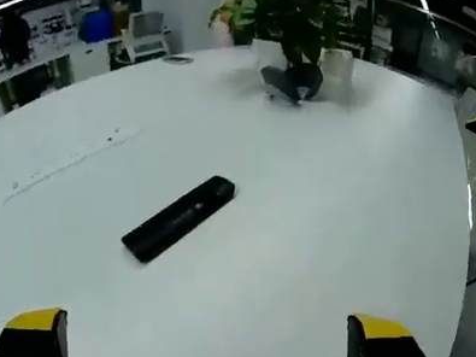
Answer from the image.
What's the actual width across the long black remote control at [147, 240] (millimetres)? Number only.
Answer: 39
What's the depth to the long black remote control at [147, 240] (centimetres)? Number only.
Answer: 26
